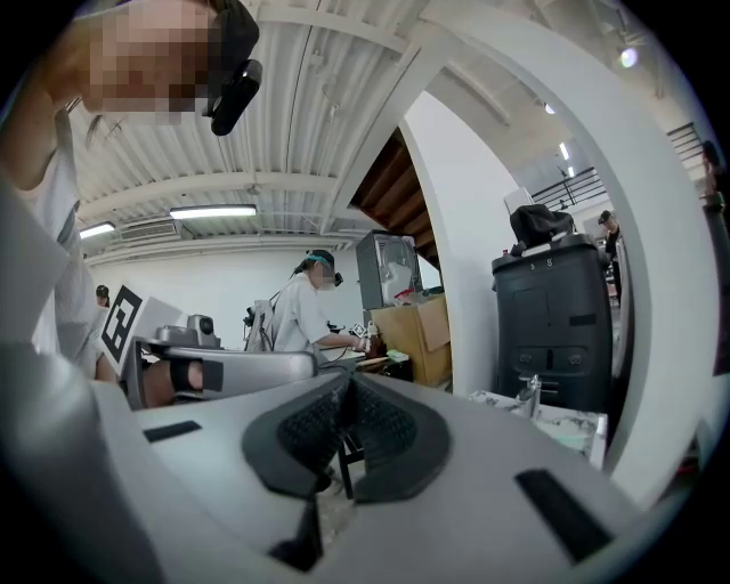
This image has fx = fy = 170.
Query: Who's farther from the camera here, the surface at (447, 181) or the surface at (501, 201)?
Result: The surface at (501, 201)
Query: Who's farther from the camera here, the surface at (335, 146) or the surface at (438, 205)?
Result: The surface at (335, 146)
Query: Who's farther from the camera here, the surface at (446, 159) or the surface at (267, 168)?
Result: The surface at (267, 168)
